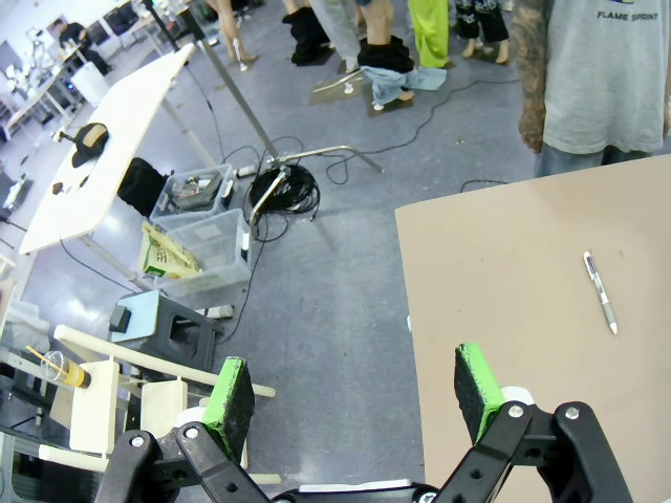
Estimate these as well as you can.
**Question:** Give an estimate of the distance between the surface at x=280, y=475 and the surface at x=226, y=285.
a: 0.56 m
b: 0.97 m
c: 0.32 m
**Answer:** b

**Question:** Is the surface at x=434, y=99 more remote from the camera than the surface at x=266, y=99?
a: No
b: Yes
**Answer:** a

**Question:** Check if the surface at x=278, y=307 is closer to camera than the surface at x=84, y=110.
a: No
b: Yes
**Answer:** b

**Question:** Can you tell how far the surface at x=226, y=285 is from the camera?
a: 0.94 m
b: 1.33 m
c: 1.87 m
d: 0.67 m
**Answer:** c

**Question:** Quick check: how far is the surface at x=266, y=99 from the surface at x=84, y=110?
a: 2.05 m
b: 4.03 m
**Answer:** b

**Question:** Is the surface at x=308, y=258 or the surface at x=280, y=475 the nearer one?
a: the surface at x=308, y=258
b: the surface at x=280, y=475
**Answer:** b

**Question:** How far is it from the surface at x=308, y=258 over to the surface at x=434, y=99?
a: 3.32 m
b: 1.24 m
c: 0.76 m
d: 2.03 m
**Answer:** b

